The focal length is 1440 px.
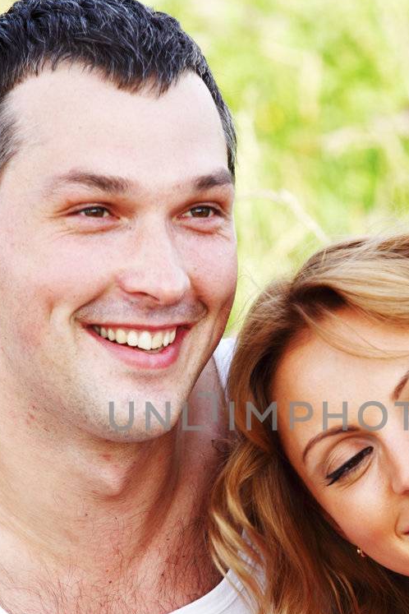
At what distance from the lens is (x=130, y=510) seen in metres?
2.66

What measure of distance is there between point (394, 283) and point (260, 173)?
2.09 meters

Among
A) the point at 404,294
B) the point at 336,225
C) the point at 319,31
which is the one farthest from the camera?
the point at 319,31

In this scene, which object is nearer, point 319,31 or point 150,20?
point 150,20

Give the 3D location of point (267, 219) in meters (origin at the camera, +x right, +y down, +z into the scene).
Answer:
(0.19, -0.26, 4.33)

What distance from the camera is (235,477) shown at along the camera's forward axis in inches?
106

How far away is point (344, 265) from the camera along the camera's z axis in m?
2.53

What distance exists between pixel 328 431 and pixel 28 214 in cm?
64

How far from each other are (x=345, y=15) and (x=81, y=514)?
288cm

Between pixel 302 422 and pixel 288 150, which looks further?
pixel 288 150

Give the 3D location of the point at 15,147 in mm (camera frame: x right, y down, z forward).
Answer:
(-331, -278, 2584)

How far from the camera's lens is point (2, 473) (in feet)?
8.65

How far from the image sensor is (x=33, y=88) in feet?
8.57

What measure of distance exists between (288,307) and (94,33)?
599mm

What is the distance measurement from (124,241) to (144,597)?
0.65m

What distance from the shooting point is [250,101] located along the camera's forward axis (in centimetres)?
479

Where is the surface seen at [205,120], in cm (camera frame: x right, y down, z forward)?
(0, -34, 266)

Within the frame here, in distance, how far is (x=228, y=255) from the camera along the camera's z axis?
265 cm

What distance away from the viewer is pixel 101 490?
2.61 m

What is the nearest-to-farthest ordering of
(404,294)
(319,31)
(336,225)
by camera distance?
(404,294) < (336,225) < (319,31)

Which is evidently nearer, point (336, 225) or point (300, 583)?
point (300, 583)

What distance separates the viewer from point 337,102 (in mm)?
4928

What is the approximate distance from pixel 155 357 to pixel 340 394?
35 cm
